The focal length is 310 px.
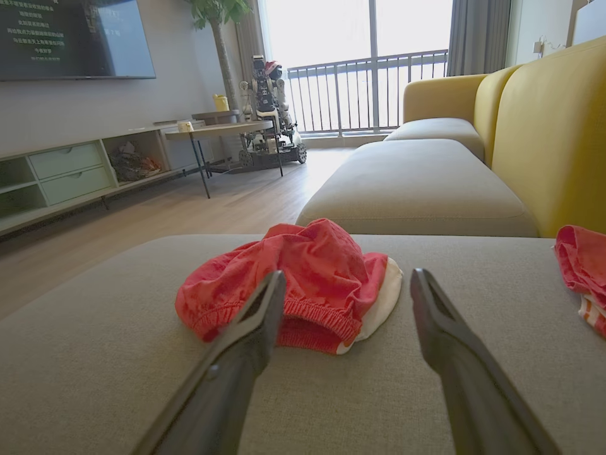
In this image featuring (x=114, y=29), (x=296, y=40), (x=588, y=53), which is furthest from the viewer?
(x=296, y=40)

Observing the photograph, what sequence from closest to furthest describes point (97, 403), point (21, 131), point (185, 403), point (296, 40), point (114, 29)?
point (185, 403) → point (97, 403) → point (21, 131) → point (114, 29) → point (296, 40)

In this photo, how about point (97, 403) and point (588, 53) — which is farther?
point (588, 53)

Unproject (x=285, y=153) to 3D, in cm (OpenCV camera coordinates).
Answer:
(-16.5, -74.5, 327.0)

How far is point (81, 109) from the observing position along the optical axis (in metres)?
2.498

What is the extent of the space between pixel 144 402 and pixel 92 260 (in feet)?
5.369

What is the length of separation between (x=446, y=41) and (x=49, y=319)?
4176mm

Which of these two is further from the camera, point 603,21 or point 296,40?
point 296,40

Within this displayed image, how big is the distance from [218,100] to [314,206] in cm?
289.5

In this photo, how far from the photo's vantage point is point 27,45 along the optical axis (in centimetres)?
216.2

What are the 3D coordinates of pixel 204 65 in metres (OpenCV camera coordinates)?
(-1.031, -1.721, 3.589)

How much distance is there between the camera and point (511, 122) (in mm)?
1082

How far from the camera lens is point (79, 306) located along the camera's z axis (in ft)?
1.404

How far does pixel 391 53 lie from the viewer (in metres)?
3.721

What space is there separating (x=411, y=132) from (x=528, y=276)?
1782 mm

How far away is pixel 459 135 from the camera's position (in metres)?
1.712

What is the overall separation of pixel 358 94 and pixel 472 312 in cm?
417.2

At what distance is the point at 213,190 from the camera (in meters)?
2.631

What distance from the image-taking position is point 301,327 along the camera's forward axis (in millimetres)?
280

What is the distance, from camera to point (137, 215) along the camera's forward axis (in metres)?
2.227

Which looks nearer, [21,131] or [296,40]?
[21,131]

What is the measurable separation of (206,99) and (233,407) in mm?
3945

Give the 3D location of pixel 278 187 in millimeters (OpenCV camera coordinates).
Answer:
(-186, -307, 2498)
